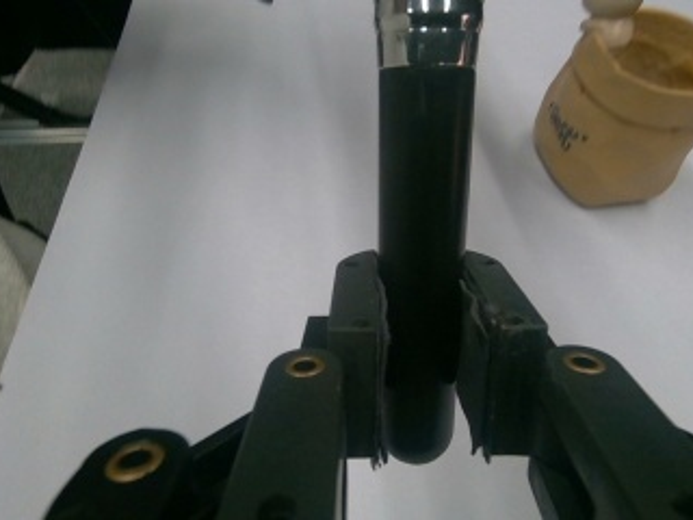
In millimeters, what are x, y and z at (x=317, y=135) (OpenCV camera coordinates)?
(-17, -76, 287)

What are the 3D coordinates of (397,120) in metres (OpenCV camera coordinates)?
(0.009, -0.025, 0.082)

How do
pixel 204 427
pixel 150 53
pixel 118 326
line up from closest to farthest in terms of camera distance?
1. pixel 204 427
2. pixel 118 326
3. pixel 150 53

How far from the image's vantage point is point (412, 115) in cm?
8.1

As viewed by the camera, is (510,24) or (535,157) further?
(510,24)

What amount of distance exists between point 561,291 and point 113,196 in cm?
23.4

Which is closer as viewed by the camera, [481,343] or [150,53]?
[481,343]

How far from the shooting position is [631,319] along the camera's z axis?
21.4 centimetres

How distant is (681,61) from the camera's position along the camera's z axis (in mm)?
236

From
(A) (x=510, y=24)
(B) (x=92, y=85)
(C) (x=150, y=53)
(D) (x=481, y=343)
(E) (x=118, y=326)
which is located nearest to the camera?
(D) (x=481, y=343)

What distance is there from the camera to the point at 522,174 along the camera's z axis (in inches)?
10.65

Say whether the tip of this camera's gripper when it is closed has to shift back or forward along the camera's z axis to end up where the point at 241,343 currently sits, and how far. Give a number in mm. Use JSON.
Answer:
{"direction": "forward", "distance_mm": 94}

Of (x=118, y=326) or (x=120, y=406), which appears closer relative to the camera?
(x=120, y=406)

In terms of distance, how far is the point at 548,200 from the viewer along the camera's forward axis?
0.26 m

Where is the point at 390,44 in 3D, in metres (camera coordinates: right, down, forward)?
(0.008, -0.037, 0.080)

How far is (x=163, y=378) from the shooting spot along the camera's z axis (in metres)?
0.20

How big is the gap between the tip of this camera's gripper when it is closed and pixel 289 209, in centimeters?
15.1

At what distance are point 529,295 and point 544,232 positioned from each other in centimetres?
4.3

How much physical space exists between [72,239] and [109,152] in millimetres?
63

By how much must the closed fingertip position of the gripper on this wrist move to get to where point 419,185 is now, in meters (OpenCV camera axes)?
(-0.002, -0.020, -0.027)

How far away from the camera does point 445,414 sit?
0.315 feet

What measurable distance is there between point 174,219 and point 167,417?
10.2 cm

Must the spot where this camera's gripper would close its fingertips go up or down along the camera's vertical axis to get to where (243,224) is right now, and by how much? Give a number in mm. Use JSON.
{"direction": "up", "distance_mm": 25}

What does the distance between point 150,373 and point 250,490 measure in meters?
0.17

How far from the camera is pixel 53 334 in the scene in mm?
207

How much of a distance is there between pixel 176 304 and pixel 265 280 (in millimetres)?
40

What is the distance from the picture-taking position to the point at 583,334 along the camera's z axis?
0.21m
